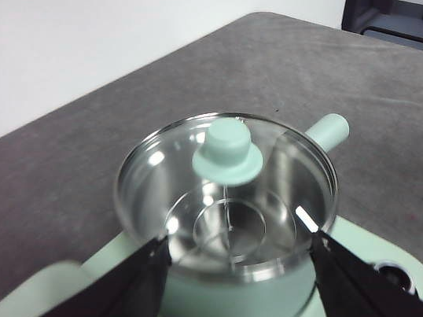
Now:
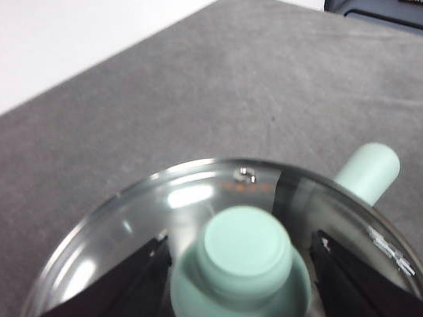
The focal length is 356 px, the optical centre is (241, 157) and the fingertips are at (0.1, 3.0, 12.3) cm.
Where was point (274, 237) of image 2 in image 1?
[243, 131]
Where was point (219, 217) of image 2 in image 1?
[217, 121]
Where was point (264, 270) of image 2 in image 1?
[235, 139]
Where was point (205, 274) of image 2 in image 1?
[208, 145]
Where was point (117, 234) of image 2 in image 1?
[171, 148]
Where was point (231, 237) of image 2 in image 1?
[222, 129]
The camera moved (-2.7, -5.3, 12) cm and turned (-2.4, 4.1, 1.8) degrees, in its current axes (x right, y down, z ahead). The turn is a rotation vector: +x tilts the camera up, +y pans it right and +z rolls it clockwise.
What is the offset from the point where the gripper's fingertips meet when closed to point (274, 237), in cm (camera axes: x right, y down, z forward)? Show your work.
Match in image 1: (243, 131)
Lens distortion: small
With the camera's turn undone = (243, 131) rotated by (2.4, -4.1, -1.8) degrees = (216, 116)
Shift in y = 116 - 237 = -121 px
Pixels from centre = 116 - 157 = -41 px
Depth = (focal length · move down - pixels from centre · move ahead) / shift = (356 · (-5.3) - (-41) · 12) / (-121) = (-1886.8 - (-492)) / (-121) = -1394.8 / (-121) = 11.5 cm
Right of the camera = (x - centre x) · depth / focal length = (274 - 241) · 11.5 / 356 = 1.1 cm
Down from the camera = (y - centre y) · depth / focal length = (237 - 157) · 11.5 / 356 = 2.6 cm
From the fingertips = (right, down, depth) - fingertips = (1.1, 2.6, 11.5) - (0.1, 3.0, 12.3) = (1.0, -0.4, -0.8) cm
Between the fingers? yes
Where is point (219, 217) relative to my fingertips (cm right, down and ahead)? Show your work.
Match in image 1: (217, 121)
Lens distortion: small
With the camera's turn undone = (217, 121) rotated by (2.4, -4.1, -1.8) degrees = (190, 107)
Shift in y = 107 - 217 = -110 px
Pixels from centre = 107 - 157 = -50 px
Depth = (focal length · move down - pixels from centre · move ahead) / shift = (356 · (-5.3) - (-50) · 12) / (-110) = (-1886.8 - (-600)) / (-110) = -1286.8 / (-110) = 11.7 cm
Right of the camera = (x - centre x) · depth / focal length = (219 - 241) · 11.7 / 356 = -0.7 cm
Down from the camera = (y - centre y) · depth / focal length = (217 - 157) · 11.7 / 356 = 2.0 cm
From the fingertips = (right, down, depth) - fingertips = (-0.7, 2.0, 11.7) - (0.1, 3.0, 12.3) = (-0.8, -1.0, -0.6) cm
Between the fingers? maybe
